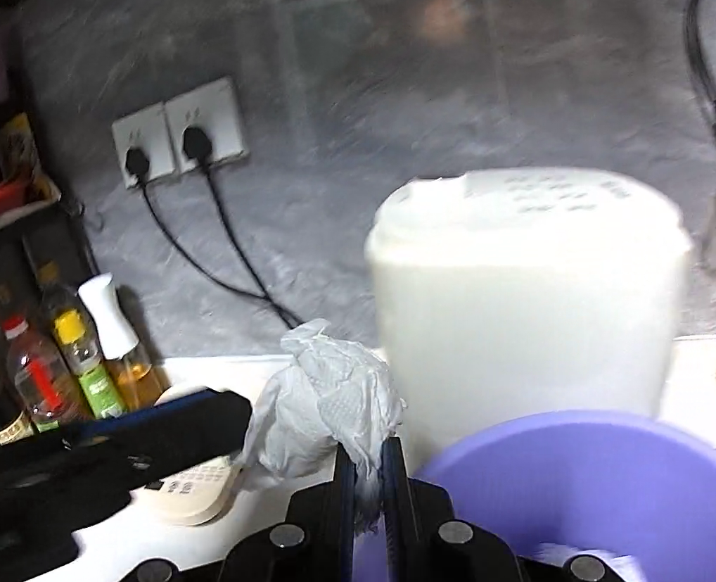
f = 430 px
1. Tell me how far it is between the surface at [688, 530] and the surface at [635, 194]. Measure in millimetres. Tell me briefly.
Best guess: 204mm.
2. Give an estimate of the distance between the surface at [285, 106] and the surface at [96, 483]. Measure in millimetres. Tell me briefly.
Estimated: 403mm.
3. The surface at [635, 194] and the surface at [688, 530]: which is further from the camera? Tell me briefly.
Looks like the surface at [635, 194].
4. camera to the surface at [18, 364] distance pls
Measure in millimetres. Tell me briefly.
About 416mm.
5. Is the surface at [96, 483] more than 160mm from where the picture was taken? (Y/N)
N
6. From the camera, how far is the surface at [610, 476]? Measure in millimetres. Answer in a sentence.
I'd estimate 188mm.
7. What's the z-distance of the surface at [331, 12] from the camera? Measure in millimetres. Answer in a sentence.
The depth is 358mm.
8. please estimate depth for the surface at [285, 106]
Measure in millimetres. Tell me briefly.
Approximately 408mm.
